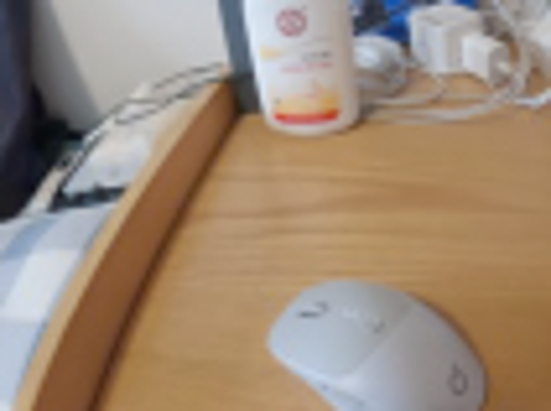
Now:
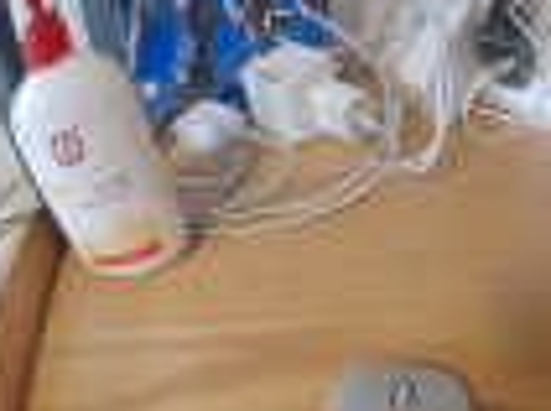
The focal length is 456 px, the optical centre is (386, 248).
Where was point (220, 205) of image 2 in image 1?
[385, 101]
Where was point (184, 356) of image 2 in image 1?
[343, 187]
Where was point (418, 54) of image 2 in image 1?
[547, 24]
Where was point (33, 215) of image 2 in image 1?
[223, 80]
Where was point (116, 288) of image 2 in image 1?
[289, 143]
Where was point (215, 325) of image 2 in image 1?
[371, 172]
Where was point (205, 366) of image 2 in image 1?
[359, 195]
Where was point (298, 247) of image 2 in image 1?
[440, 137]
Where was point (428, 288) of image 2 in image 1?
[533, 178]
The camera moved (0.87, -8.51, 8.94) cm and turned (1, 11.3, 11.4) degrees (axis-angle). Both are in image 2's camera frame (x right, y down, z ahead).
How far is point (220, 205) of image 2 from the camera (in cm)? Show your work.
In image 1: (385, 101)
Lens distortion: too large to triangulate
Depth ≈ 31.1 cm
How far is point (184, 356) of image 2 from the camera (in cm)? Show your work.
In image 1: (343, 187)
Lens distortion: too large to triangulate
Depth ≈ 23.1 cm
